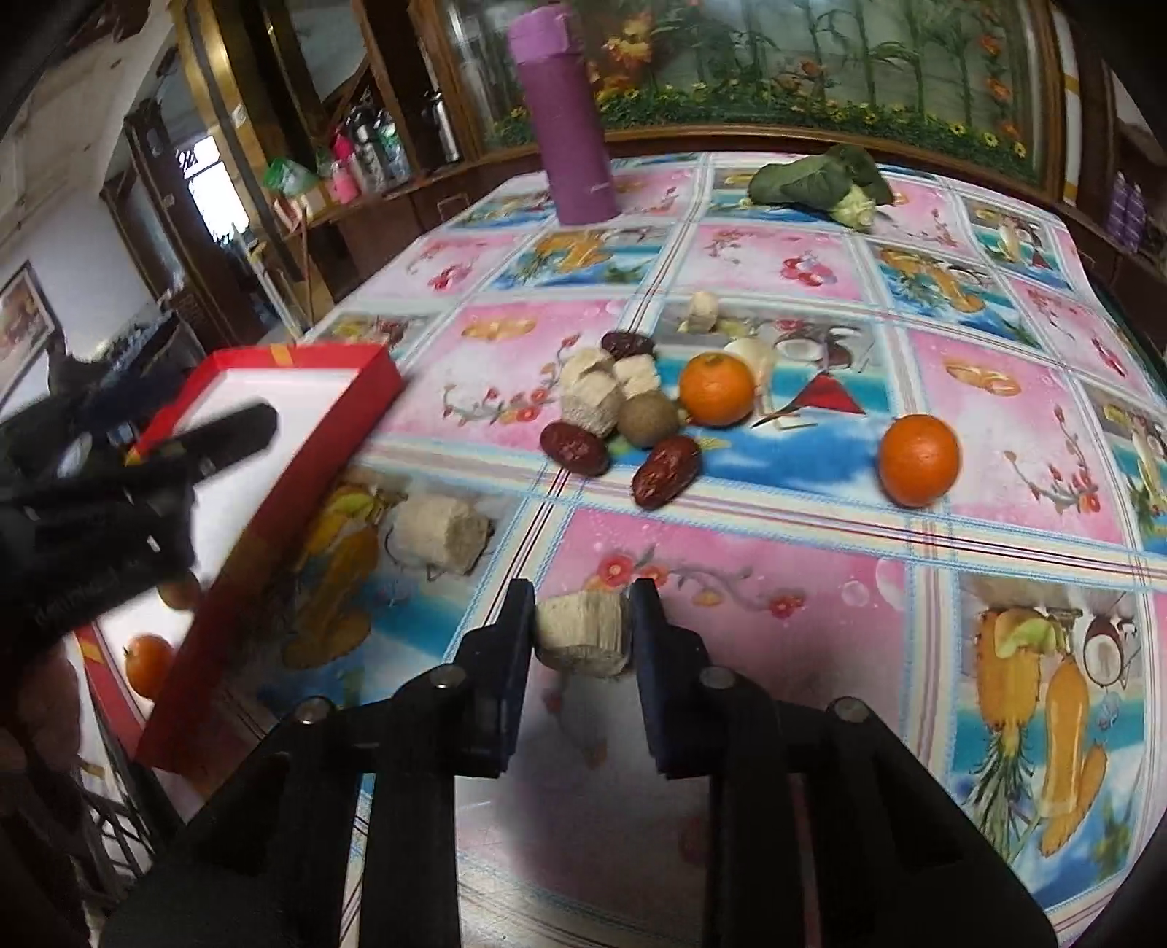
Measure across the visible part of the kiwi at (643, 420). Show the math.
Actual size ≈ 2.4 cm
Edge pixels: (621, 433), (674, 403)
Size in pixels = √((674 − 621)² + (433 − 403)²) = 61 px
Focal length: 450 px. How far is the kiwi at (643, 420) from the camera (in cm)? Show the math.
Depth = focal length × actual size / size in pixels = 450 × 2.4 / 61 = 17.7 cm
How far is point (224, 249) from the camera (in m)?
2.419
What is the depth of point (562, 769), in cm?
10.8
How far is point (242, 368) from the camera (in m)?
0.310
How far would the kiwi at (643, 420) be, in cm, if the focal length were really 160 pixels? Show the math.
Depth = focal length × actual size / size in pixels = 160 × 2.4 / 61 = 6.3 cm
